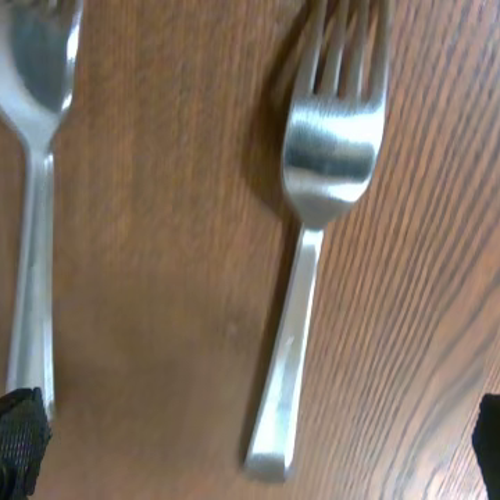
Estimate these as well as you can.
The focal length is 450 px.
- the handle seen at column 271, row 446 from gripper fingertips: 4.1 inches
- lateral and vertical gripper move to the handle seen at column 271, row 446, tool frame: right: 0.2 inches and down: 3.2 inches
